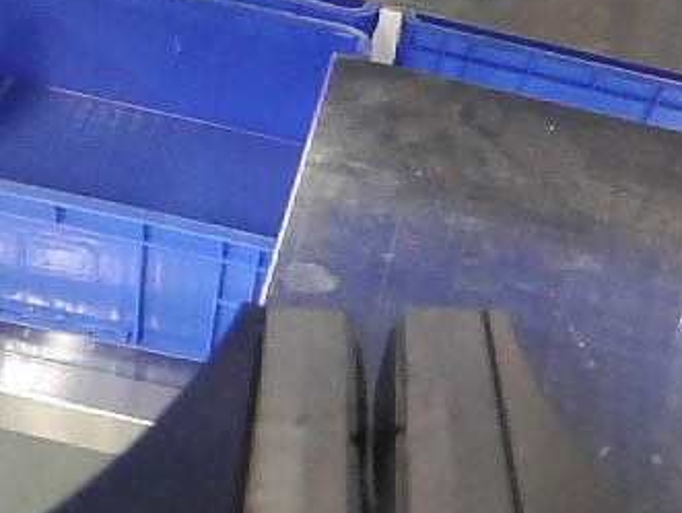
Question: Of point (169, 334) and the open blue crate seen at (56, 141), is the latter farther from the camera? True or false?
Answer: true

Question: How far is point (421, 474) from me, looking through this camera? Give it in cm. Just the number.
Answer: 9.2

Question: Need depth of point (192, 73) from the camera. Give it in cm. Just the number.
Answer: 97.2

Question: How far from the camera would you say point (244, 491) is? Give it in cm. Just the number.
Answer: 8.7

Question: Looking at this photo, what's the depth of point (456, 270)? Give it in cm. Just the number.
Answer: 44.7

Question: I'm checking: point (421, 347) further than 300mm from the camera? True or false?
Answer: false

